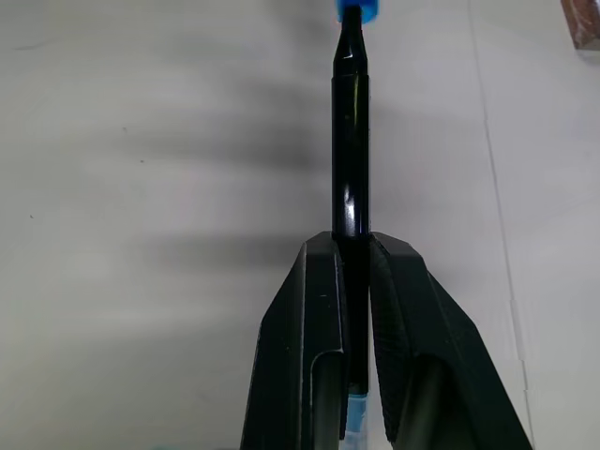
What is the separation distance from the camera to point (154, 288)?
0.140 m

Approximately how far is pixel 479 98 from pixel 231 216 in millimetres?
209

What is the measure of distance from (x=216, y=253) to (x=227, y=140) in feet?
0.168

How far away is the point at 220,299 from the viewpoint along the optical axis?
149mm

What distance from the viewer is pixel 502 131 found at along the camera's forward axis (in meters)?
0.267

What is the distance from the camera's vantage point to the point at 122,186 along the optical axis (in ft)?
0.468

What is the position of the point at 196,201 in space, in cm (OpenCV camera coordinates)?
(-4.1, -1.0, 15.4)

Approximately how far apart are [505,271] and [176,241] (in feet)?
0.670

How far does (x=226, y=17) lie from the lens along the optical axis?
17.8 centimetres

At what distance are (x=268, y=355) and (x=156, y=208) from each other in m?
0.103

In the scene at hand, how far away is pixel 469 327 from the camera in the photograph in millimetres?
65

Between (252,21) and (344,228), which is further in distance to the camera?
(252,21)

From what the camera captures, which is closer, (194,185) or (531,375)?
(194,185)

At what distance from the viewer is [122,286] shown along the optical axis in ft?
0.445

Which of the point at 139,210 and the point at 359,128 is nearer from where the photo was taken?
the point at 359,128

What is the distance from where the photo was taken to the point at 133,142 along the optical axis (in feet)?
0.486

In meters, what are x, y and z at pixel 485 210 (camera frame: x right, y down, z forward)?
(0.123, -0.009, 0.240)
